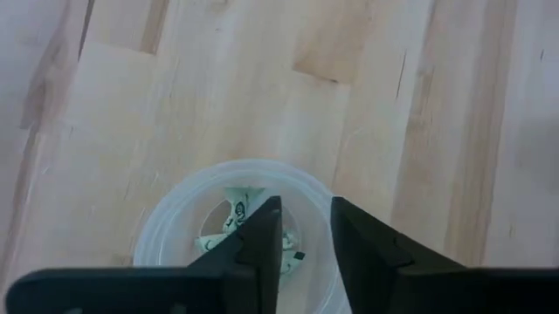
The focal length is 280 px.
Question: Relative to the camera, is the spot at pixel (541,113) nearer than the spot at pixel (310,183)? Reply YES or NO.
Answer: NO

Question: What's the straight distance from the spot at pixel (486,206) over to the spot at pixel (69,219)? Report lengths in cm. Number only.
Answer: 30.4

Question: Would you say the spot at pixel (486,206) lies more than 30 cm from where the camera is? Reply YES or NO.
Answer: NO

Question: the spot at pixel (422,86) vs the spot at pixel (30,192), which is further away
Answer: spot at pixel (422,86)

Question: Are the camera and the spot at pixel (100,180) separated by more than 10 cm? Reply YES or NO.
Answer: YES

Question: If I'm looking through this camera, how far away is the spot at pixel (69,219)? Report lengths in cm. Number only.
Answer: 17.9

Question: If you measured straight from the spot at pixel (30,192) to the spot at pixel (422,86) with a ruler, what would you get? Report lengths in cm. Number only.
Answer: 28.6

